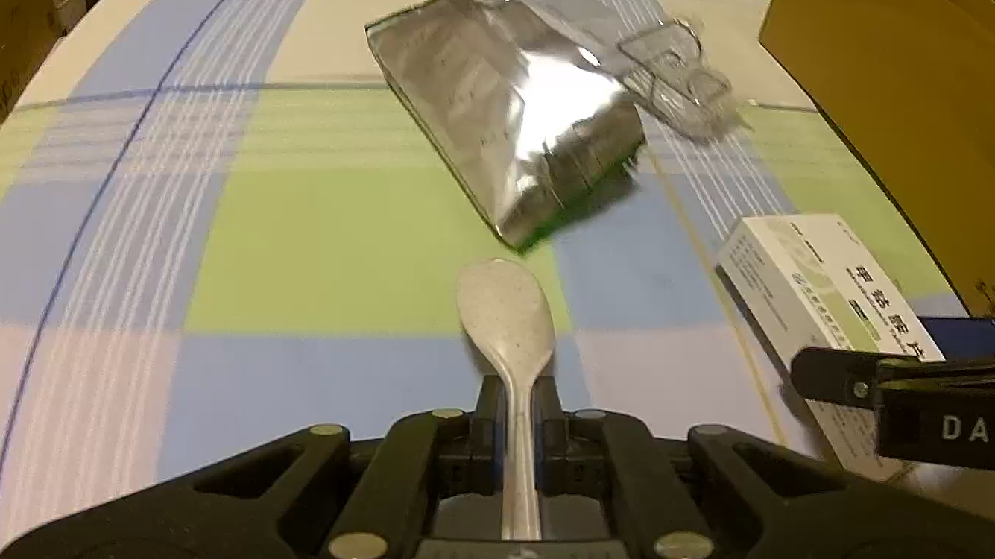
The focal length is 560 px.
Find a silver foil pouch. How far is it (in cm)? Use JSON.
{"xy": [518, 107], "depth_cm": 23.5}
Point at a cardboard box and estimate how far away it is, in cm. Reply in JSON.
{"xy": [887, 36], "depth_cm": 28.1}
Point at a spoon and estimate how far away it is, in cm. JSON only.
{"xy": [505, 319], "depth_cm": 17.3}
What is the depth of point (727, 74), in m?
0.37
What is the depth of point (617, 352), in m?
0.20
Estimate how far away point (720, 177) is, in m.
0.29
